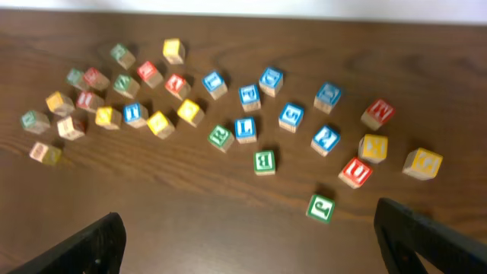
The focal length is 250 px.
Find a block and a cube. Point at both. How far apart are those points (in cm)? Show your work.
Block: at (423, 160), depth ≈ 33.0 cm
Cube: at (354, 175), depth ≈ 34.0 cm
Offset in the image plane ≈ 9.2 cm
Depth offset = 34.0 − 33.0 = 1.0 cm
Distance = √(offset in the image plane² + depth offset²) = √(9.2² + 1.0²) = 9.3 cm
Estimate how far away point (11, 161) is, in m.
0.49
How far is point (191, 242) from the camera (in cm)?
38.2
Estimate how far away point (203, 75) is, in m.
0.47
